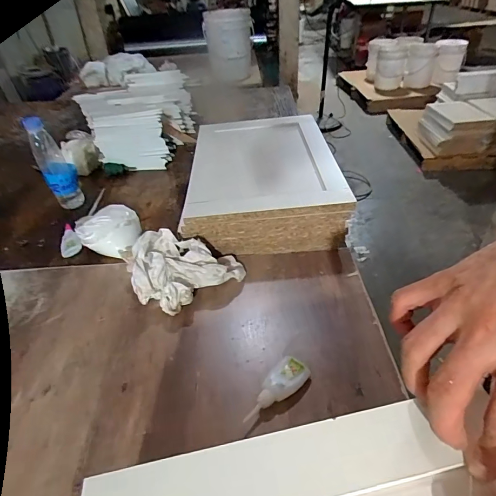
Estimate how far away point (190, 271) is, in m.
0.517
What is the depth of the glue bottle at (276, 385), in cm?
43.1
